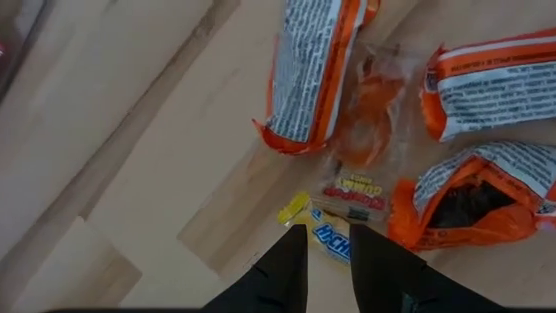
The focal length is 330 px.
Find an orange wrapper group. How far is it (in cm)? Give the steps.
Pixel: (499, 193)
Opposite edges: (484, 145), (492, 243)
Size in the image = √((492 - 484)² + (243 - 145)²) = 98 px
Actual size ≈ 3.7 cm
Depth = focal length × actual size / size in the image = 330 × 3.7 / 98 = 12.5 cm
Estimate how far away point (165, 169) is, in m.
0.155
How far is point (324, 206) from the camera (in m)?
0.144
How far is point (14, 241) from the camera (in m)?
0.175
